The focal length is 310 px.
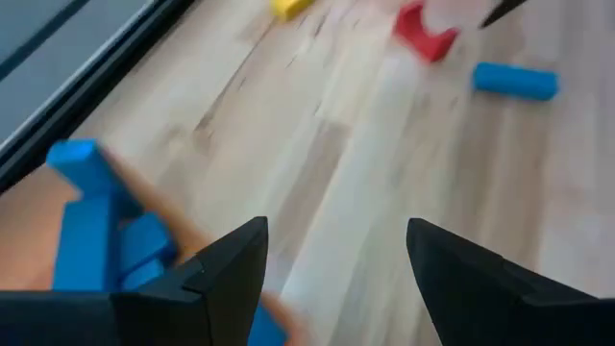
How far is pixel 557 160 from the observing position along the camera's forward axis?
0.28 metres

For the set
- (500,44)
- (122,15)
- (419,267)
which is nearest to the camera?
(419,267)

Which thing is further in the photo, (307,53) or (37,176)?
(307,53)

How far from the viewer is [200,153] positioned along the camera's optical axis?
0.893 feet

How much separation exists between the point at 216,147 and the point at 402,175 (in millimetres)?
164

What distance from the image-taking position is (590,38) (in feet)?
1.16

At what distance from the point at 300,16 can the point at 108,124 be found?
9.05 inches

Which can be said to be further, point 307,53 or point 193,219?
point 307,53

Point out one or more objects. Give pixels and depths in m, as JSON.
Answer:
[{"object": "blue blocks", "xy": [96, 226], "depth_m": 0.193}]

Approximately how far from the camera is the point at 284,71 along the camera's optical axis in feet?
1.04

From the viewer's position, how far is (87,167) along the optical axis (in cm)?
18.4

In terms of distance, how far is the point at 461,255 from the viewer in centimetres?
7.5

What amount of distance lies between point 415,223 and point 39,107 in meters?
0.33

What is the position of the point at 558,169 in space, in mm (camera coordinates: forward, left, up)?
(278, -224, 6)

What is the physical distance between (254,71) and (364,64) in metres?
0.11

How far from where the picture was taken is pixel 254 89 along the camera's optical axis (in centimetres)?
30.4

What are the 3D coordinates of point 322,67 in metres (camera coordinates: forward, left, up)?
(0.320, -0.012, 0.112)

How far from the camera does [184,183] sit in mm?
259
